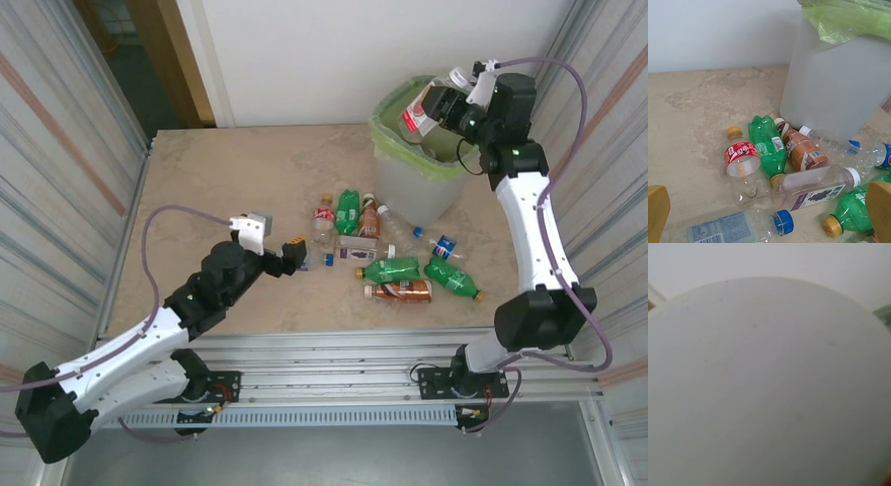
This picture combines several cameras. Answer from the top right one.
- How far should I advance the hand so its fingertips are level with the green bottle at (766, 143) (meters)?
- 0.267 meters more.
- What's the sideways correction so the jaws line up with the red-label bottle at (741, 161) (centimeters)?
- 3.8 centimeters left to line up with the red-label bottle at (741, 161).
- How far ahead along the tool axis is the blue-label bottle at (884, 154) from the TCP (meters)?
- It's 0.278 meters.
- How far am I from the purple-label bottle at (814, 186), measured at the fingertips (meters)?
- Roughly 0.241 meters.
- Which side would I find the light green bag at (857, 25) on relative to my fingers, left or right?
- Right, judging by the image.
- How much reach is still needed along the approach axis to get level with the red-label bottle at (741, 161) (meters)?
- 0.191 meters forward.
